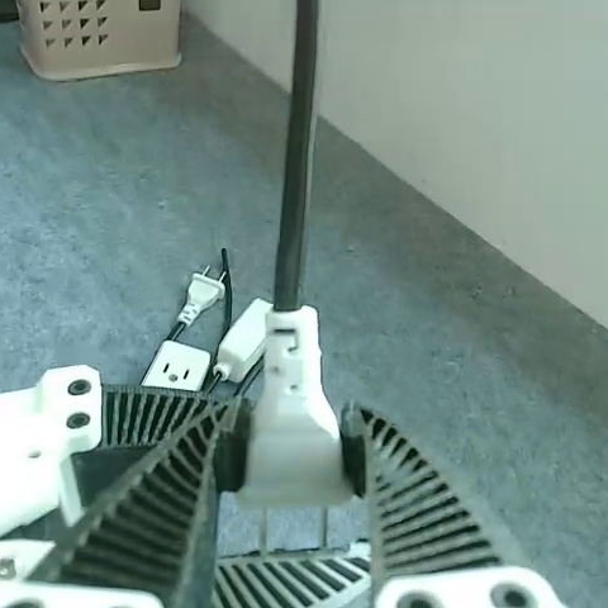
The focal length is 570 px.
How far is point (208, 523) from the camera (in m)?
0.095
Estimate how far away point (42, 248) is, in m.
0.393
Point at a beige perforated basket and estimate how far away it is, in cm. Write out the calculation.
Location: (99, 31)
Opposite edges: (22, 40), (179, 40)
Size in pixels = 179 - 22 = 157 px
Real size ≈ 14.3 cm
Distance from the camera = focal length · real size / size in pixels = 570 · 14.3 / 157 = 51.9 cm
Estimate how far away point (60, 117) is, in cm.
49.1
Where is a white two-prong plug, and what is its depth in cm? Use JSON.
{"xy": [290, 419], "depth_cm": 11.9}
